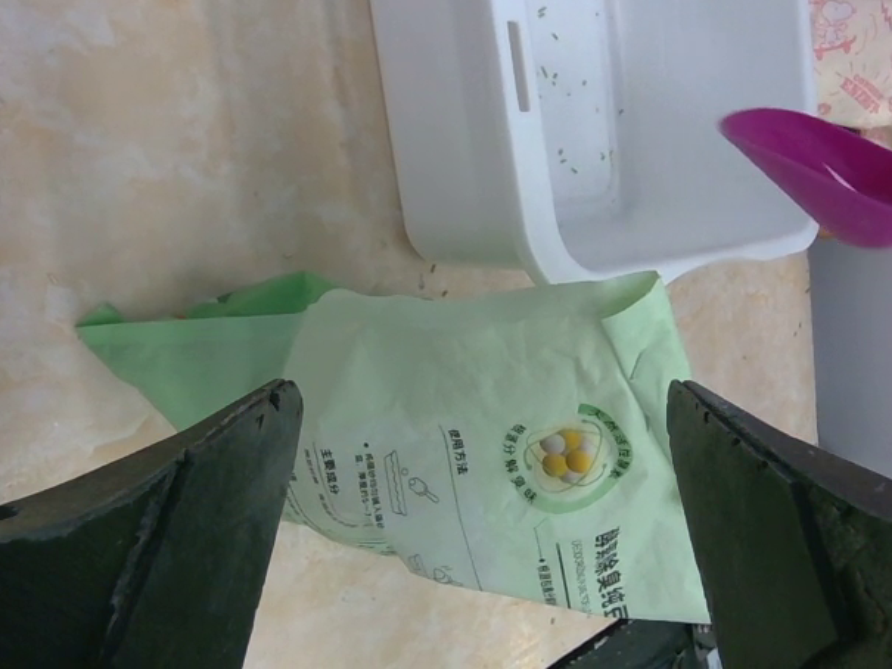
Is the TCP nearer the magenta scoop @ x=877, y=196 or the white litter box @ x=569, y=68?
The magenta scoop.
